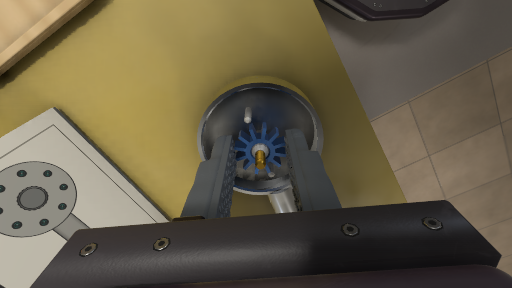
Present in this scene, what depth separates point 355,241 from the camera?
0.07 m

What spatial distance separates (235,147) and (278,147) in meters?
0.03

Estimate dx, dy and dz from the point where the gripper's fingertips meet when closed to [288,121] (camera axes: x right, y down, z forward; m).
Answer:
(0.019, -0.016, 0.007)

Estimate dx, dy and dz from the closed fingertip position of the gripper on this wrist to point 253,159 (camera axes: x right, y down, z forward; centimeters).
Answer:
(-0.4, 0.8, -0.2)

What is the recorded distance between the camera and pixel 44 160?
0.535 feet

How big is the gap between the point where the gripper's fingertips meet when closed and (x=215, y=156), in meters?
0.04

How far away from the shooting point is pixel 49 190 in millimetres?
162

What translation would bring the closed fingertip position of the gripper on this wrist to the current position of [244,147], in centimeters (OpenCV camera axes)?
(-1.0, 0.1, -0.5)

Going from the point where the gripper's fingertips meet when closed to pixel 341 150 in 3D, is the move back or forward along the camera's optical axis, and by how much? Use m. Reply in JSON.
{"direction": "forward", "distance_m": 0.026}

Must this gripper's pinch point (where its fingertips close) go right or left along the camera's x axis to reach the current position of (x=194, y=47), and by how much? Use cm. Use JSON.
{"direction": "left", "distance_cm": 4.0}

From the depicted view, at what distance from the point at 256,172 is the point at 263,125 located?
31 mm

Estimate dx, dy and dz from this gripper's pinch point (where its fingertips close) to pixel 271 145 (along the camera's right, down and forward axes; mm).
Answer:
(7, -1, -7)

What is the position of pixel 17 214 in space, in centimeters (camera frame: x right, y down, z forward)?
(-13.7, 4.0, 15.0)

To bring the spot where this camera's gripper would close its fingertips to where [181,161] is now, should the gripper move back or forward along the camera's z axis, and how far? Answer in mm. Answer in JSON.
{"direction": "forward", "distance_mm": 32}

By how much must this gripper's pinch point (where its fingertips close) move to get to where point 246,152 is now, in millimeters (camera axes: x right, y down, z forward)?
(-8, 4, -5)

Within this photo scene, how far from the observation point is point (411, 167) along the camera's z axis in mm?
1212

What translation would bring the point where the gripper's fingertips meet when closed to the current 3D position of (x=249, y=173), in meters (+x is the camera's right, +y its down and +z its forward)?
(-0.007, 0.020, 0.027)

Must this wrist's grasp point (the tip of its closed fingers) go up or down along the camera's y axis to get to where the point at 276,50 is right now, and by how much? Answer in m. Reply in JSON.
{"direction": "up", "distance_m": 0.058}

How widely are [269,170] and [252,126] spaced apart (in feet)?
0.10

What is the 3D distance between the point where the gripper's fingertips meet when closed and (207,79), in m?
0.05
